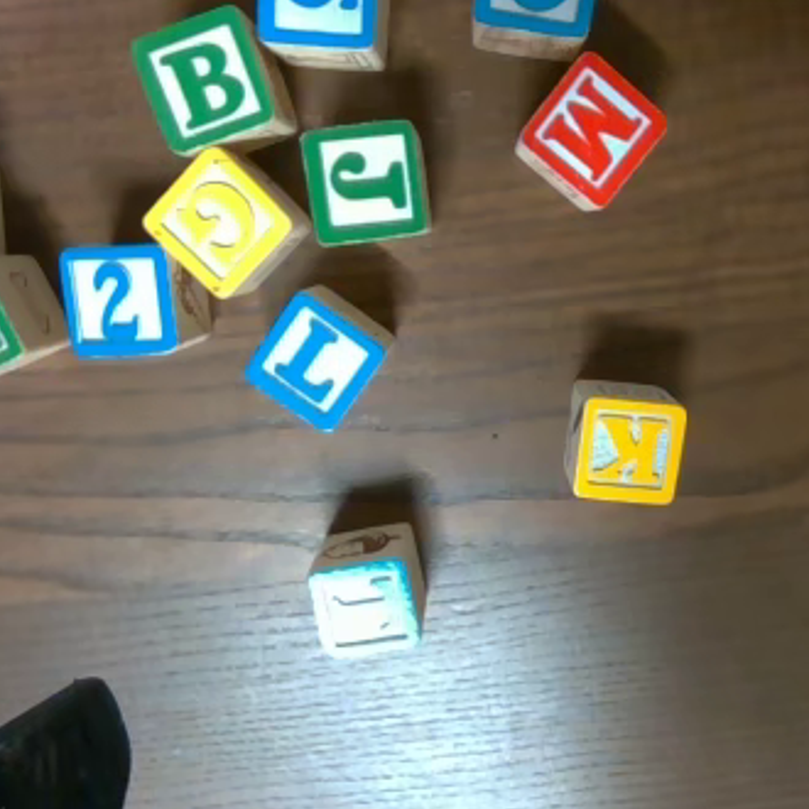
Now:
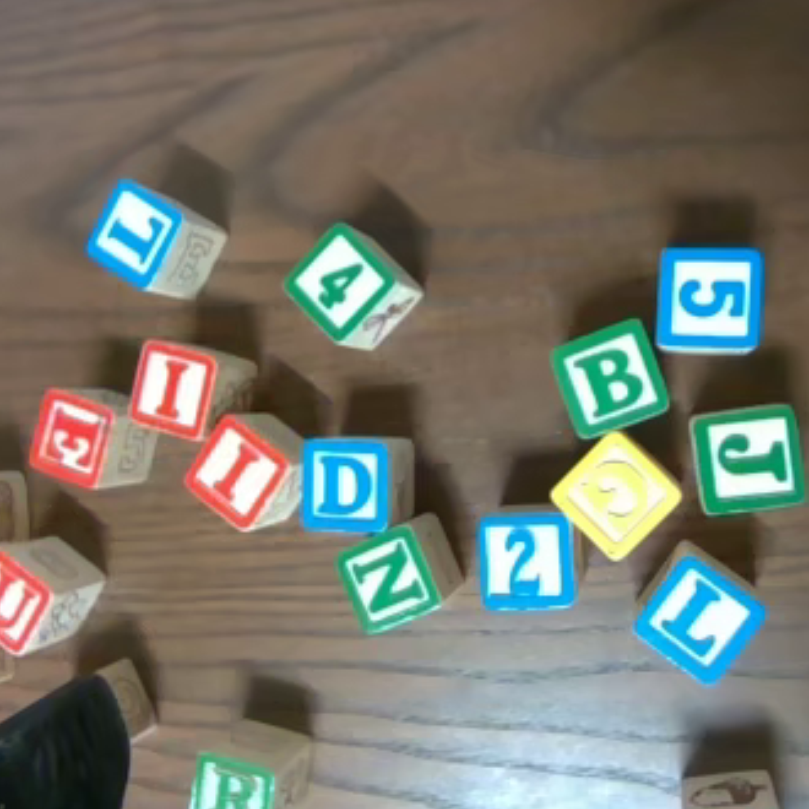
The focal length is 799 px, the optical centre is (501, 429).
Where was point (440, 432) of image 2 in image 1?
[29, 156]
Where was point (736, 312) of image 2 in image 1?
[348, 4]
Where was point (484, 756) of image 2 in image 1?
[116, 527]
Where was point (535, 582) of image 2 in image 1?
[132, 325]
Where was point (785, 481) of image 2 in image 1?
[404, 208]
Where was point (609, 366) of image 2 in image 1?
[203, 65]
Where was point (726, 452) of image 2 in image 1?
[340, 173]
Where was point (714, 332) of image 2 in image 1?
[324, 27]
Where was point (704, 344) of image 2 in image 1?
[315, 43]
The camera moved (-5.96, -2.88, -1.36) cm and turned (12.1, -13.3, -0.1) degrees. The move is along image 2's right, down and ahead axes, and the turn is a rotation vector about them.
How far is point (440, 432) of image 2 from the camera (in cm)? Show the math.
In image 1: (29, 156)
Lens distortion: small
Corrected for the turn = (29, 156) rotated by (-12.1, 13.3, 0.1) degrees = (268, 351)
Disparity in x = 268 - 440 = -172 px
Pixels from centre = 268 - 501 = -233 px
Depth = (focal length * move right - pixels from centre * move ahead) / disparity = (799 * (-5.96) - (-233) * (-1.36)) / (-172) = (-4762.04 - 316.88) / (-172) = -5078.92 / (-172) = 29.5 cm
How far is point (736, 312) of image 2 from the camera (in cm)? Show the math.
In image 1: (348, 4)
Lens distortion: small
Corrected for the turn = (348, 4) rotated by (-12.1, 13.3, 0.1) degrees = (541, 206)
Disparity in x = 541 - 736 = -195 px
Pixels from centre = 541 - 501 = 40 px
Depth = (focal length * move right - pixels from centre * move ahead) / disparity = (799 * (-5.96) - 40 * (-1.36)) / (-195) = (-4762.04 - (-54.4)) / (-195) = -4707.64 / (-195) = 24.1 cm
